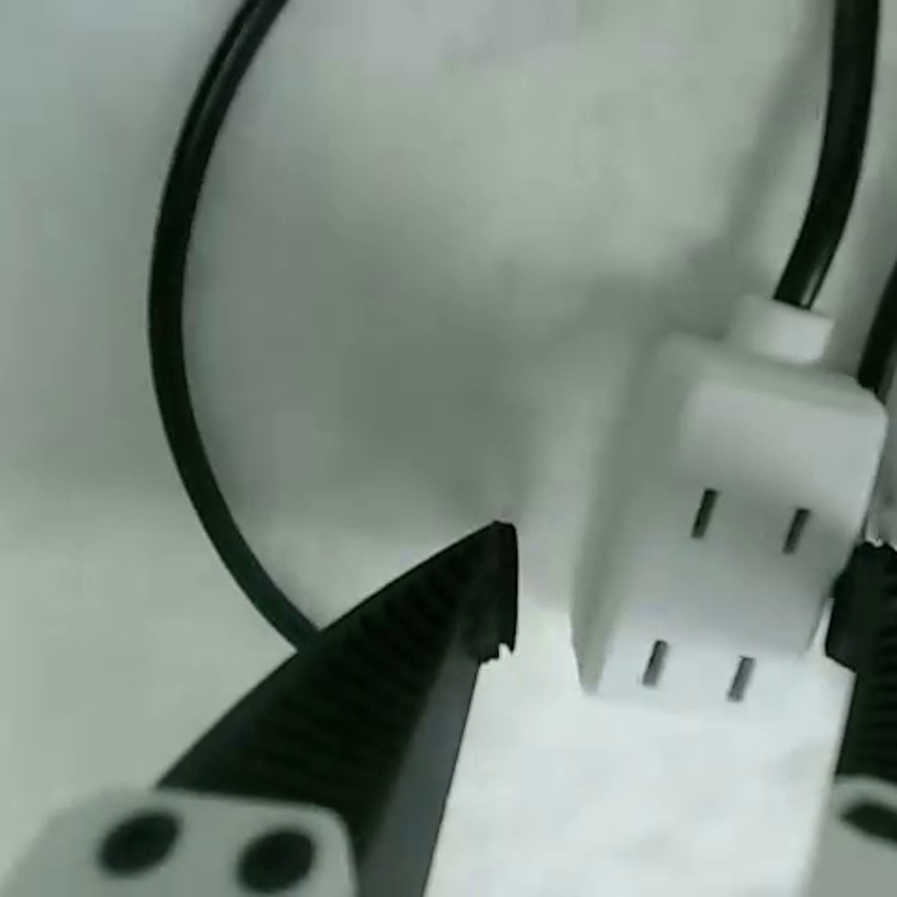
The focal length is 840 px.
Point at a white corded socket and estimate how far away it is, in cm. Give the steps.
Pixel: (739, 481)
Edges: (677, 707), (786, 306)
Size in the image = sqrt((786 - 677)^2 + (707 - 306)^2) = 416 px
Physical size ≈ 6.2 cm
Distance from the camera = focal length * physical size / size in the image = 840 * 6.2 / 416 = 12.5 cm
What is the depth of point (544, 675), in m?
0.145
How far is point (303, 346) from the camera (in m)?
0.123
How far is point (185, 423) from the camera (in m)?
0.124
